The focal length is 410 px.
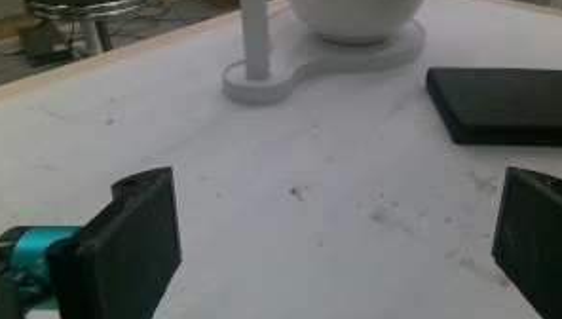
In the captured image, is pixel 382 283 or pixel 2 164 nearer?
pixel 382 283

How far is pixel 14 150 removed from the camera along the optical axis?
0.925ft

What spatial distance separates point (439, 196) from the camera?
240mm

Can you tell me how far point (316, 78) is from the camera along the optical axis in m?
0.369

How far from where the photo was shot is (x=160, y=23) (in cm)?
240.4

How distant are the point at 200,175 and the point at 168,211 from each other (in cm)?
16.2

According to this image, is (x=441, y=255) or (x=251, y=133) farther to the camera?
(x=251, y=133)

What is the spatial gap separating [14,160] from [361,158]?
0.226 m

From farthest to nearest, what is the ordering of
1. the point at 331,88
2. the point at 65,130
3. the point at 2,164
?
the point at 331,88, the point at 65,130, the point at 2,164

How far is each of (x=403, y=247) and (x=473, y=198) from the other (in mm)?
64

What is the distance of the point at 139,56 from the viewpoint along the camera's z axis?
0.410 metres

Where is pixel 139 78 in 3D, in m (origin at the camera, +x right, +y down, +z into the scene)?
(-0.123, -0.070, 0.370)

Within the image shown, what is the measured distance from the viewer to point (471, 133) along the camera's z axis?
10.88 inches

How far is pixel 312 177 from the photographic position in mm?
257

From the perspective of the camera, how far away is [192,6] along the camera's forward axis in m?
2.633

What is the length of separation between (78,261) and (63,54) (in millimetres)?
2139

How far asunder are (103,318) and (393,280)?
0.152 m

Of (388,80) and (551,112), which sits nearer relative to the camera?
(551,112)

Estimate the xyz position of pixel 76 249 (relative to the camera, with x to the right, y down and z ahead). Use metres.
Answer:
(-0.033, 0.015, 0.068)

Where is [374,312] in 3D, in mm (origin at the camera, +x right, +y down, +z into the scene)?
(42, 68, 178)

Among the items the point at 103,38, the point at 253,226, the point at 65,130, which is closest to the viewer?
the point at 253,226

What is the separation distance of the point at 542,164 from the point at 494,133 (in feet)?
0.119

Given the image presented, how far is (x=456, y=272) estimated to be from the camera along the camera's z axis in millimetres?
195
